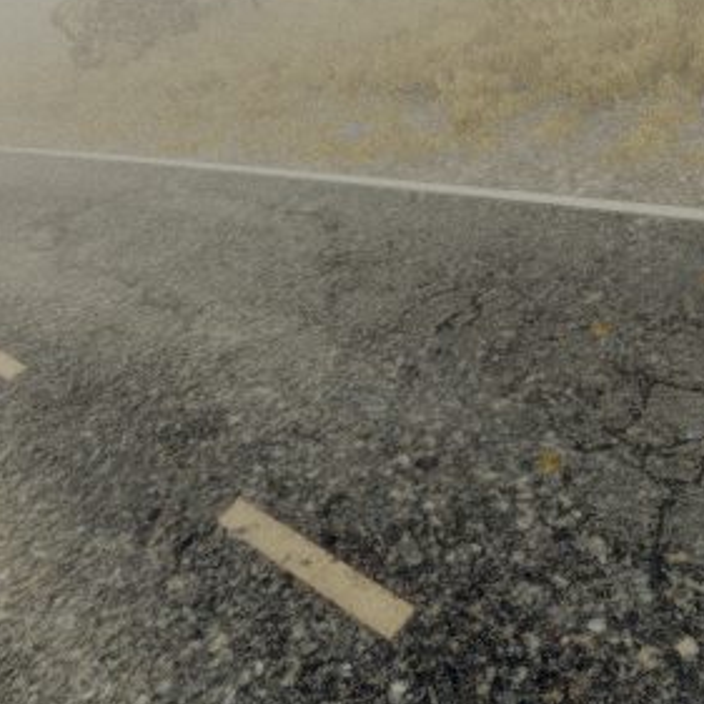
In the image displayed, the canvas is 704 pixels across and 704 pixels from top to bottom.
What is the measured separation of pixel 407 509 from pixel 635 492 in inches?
47.2

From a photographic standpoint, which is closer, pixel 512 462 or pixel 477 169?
pixel 512 462

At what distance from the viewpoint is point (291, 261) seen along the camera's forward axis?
747 centimetres

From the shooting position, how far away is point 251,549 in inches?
185

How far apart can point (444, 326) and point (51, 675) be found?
290 cm

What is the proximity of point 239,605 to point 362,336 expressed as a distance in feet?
6.95

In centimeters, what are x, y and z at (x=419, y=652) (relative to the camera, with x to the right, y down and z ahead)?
(33, 126, 376)

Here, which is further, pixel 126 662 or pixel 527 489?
pixel 126 662

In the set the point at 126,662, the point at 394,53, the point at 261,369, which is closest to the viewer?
the point at 126,662

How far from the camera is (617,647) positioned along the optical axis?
336 centimetres

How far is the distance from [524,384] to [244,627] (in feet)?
6.39

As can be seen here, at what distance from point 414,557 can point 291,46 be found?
12819 mm

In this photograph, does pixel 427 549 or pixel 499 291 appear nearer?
pixel 427 549

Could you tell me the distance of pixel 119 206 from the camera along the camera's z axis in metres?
10.8

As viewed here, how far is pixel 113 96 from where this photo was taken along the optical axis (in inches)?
694

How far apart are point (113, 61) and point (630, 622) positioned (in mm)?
21181

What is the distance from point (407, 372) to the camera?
539cm

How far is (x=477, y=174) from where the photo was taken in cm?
796

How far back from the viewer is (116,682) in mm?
4418

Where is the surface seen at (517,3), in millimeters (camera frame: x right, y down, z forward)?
(2618, -5554, 11858)

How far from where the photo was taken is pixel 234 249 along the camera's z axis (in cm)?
821

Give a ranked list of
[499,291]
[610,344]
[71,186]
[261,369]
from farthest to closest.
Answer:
[71,186], [261,369], [499,291], [610,344]

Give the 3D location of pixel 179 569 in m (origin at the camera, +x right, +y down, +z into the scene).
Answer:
(-0.88, 1.12, 4.83)
